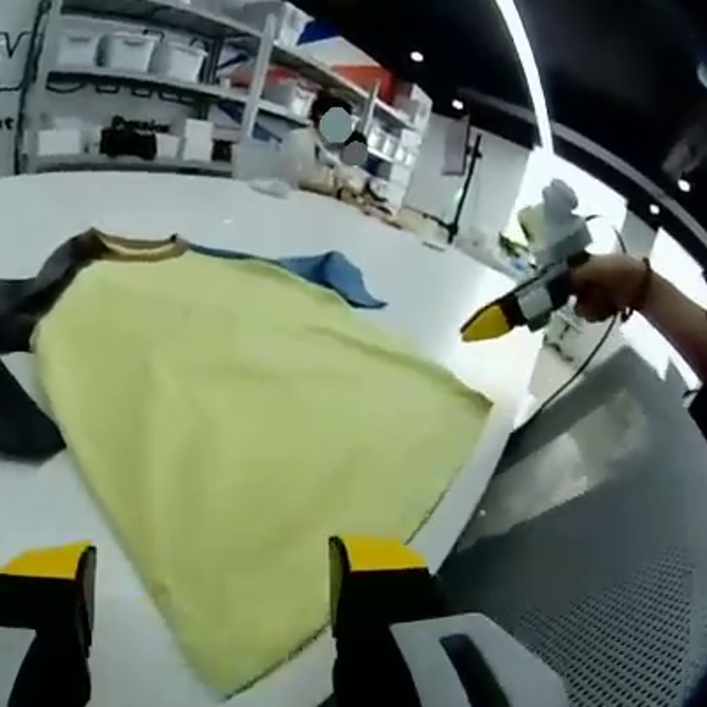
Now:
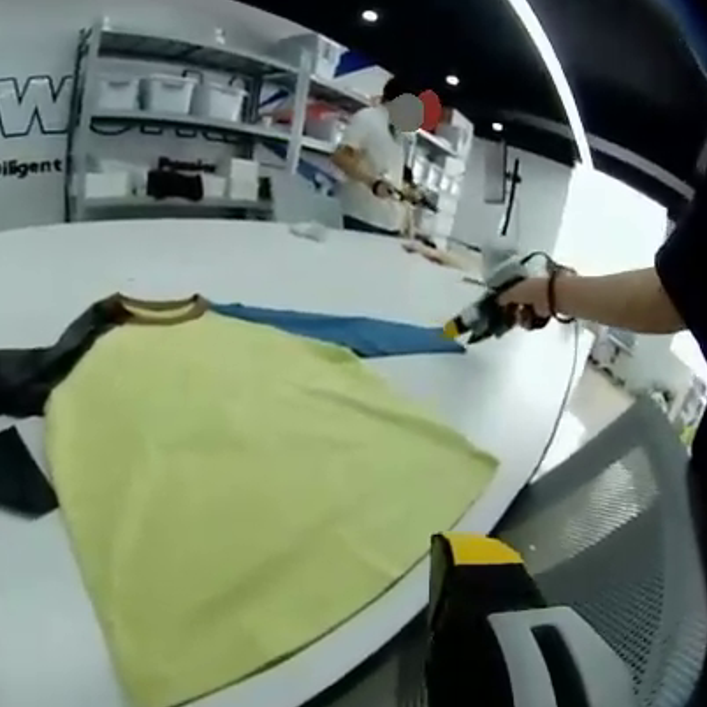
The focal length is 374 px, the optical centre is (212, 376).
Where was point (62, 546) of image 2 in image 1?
[77, 492]
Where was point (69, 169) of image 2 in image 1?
[21, 127]
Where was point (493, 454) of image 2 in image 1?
[485, 395]
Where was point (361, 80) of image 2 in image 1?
[323, 49]
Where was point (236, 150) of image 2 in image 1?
[191, 111]
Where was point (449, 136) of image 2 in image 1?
[407, 109]
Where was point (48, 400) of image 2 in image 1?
[34, 332]
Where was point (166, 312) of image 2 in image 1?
[145, 249]
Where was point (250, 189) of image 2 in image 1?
[204, 149]
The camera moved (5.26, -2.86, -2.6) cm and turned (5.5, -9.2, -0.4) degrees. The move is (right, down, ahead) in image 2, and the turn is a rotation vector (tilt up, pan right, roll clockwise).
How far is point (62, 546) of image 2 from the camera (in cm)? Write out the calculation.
Same point in image 1: (77, 492)
Lens distortion: too large to triangulate
Depth ≈ 20.1 cm
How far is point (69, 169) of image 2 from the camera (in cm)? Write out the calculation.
Same point in image 1: (21, 127)
Lens distortion: too large to triangulate
Depth ≈ 222.6 cm
